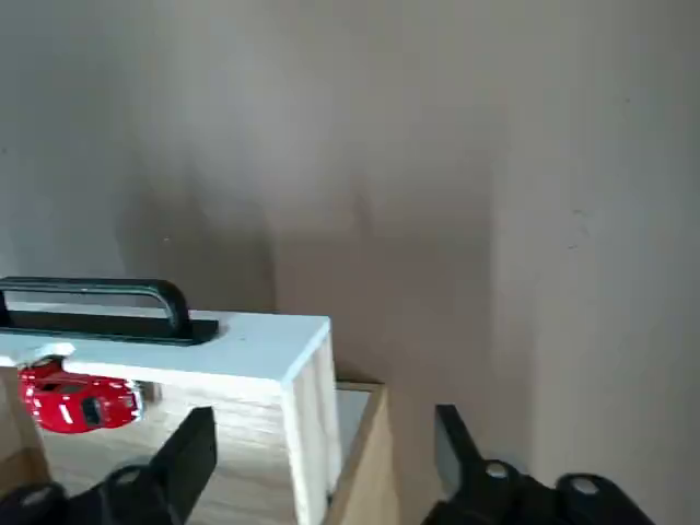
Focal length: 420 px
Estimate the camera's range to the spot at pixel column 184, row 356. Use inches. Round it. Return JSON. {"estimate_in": 9}
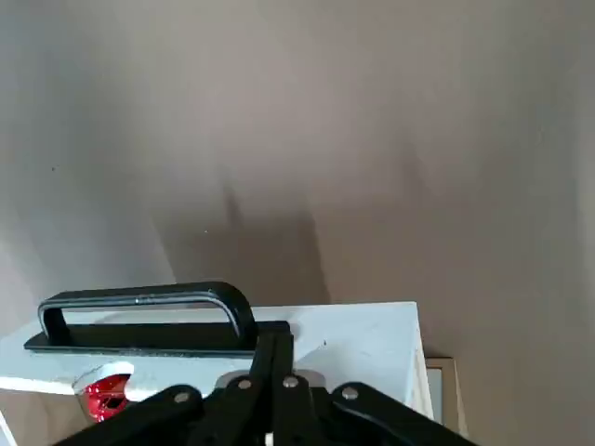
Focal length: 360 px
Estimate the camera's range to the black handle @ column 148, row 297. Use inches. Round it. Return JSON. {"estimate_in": 8}
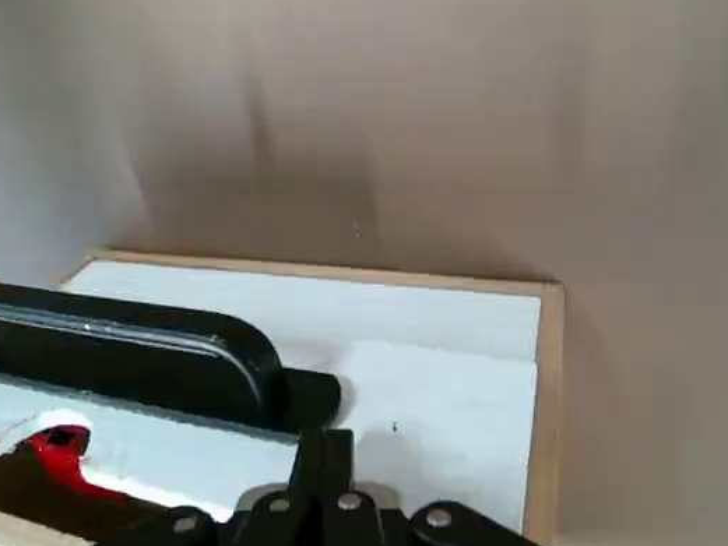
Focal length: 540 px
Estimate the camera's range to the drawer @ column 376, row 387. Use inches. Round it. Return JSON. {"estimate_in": 9}
